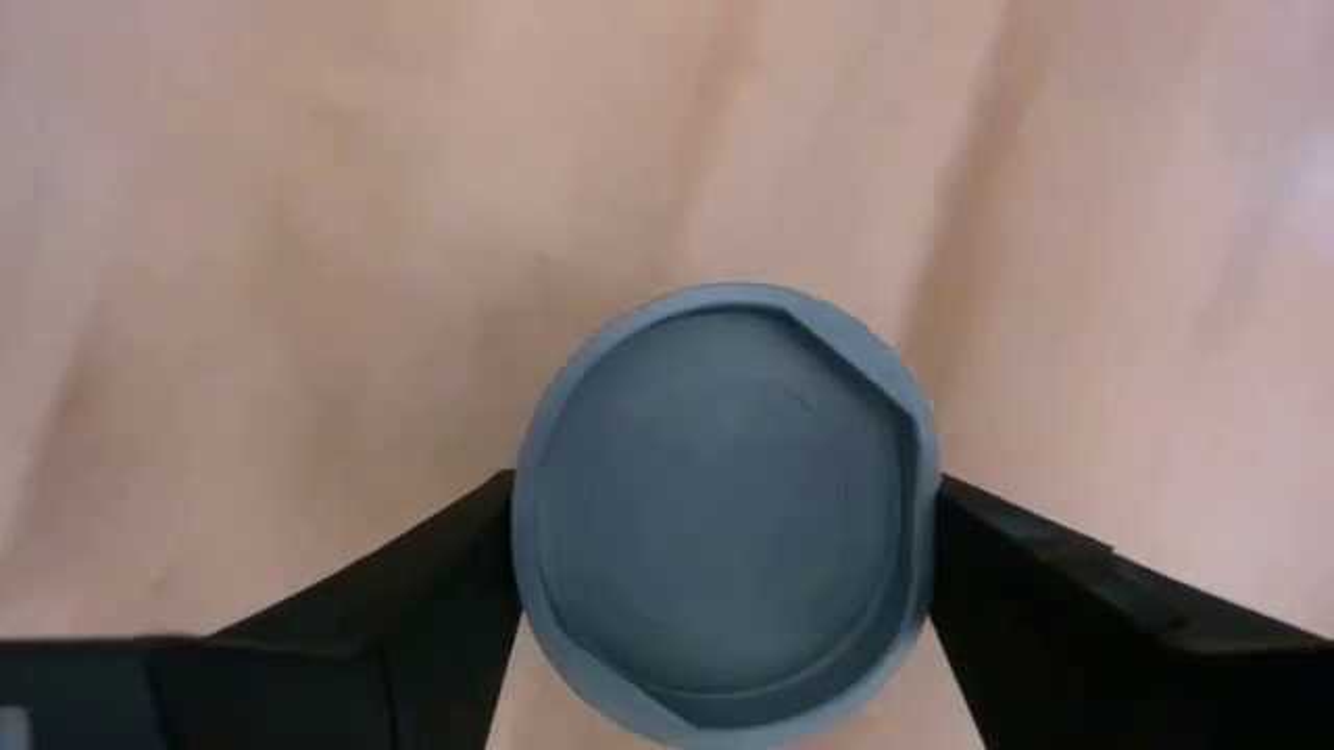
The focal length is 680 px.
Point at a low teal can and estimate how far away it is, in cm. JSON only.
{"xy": [730, 480], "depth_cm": 9.8}
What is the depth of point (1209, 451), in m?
0.137
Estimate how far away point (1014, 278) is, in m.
0.131
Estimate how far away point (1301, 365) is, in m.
0.139
